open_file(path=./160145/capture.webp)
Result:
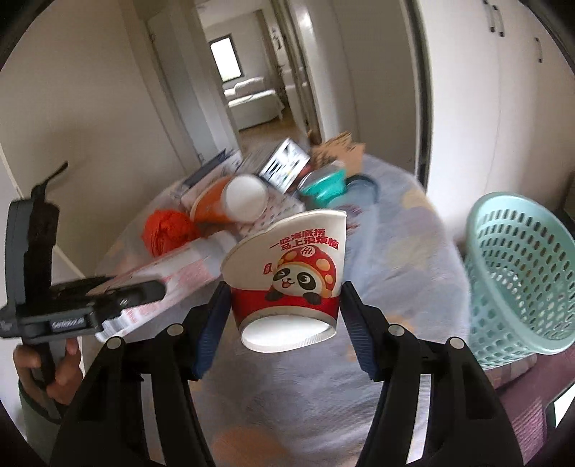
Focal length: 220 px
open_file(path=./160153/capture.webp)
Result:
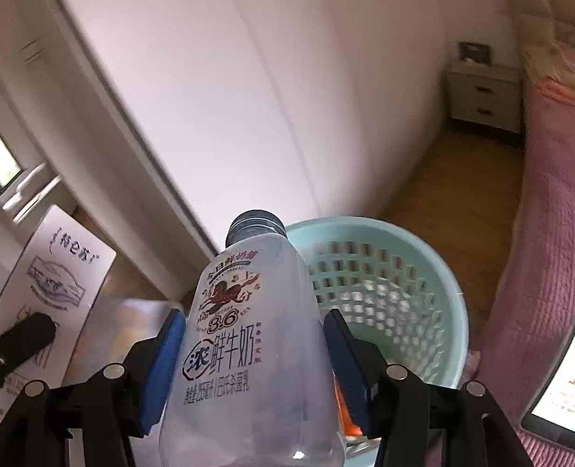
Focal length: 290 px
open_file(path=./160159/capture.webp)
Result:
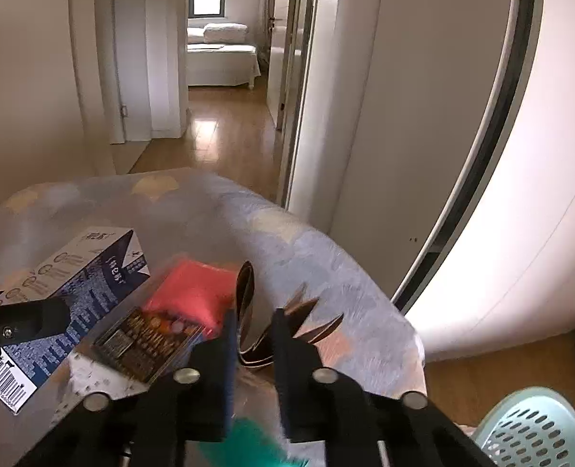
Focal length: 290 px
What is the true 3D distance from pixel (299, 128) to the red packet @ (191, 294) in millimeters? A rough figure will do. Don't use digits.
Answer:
eight hundred twenty millimetres
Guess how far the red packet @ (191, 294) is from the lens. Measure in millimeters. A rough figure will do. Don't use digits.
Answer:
one hundred seventy-nine millimetres
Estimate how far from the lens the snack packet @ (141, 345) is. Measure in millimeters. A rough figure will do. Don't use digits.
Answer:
one hundred sixty-one millimetres
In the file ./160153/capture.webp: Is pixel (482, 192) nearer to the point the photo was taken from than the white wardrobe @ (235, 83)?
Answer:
no
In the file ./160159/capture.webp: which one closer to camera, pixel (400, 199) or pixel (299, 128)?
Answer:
pixel (400, 199)
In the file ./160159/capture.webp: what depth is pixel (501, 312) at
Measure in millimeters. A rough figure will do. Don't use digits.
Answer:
seven hundred twelve millimetres
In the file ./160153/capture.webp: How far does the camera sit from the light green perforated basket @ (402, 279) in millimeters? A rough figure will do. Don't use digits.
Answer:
three hundred three millimetres
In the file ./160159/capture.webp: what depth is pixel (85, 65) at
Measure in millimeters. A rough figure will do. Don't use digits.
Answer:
seven hundred thirteen millimetres
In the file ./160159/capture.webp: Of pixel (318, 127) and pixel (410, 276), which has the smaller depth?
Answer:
pixel (410, 276)
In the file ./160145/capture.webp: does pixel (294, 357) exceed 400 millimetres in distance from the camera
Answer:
no
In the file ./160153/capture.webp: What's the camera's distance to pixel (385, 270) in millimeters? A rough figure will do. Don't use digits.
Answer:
three hundred twenty-three millimetres
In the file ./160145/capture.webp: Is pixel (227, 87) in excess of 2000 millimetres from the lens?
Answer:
yes
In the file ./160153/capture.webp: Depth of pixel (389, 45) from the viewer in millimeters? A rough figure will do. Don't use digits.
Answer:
nine hundred sixty-one millimetres
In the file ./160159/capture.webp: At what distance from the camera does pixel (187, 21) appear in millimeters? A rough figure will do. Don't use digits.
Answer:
one thousand seven hundred fourteen millimetres
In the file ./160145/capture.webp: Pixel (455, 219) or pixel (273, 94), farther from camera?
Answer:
pixel (273, 94)
